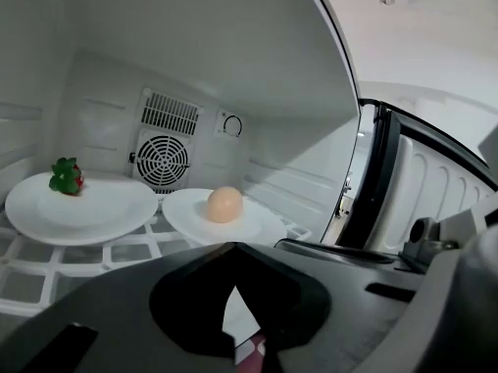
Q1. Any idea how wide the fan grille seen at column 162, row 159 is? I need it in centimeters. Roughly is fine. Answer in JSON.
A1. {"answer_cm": 8}

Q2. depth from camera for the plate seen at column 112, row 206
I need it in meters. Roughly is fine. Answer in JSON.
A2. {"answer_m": 0.12}

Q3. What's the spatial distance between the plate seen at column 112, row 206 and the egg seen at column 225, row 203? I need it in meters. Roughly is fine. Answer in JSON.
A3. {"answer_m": 0.12}

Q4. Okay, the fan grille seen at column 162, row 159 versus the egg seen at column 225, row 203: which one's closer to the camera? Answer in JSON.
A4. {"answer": "egg"}

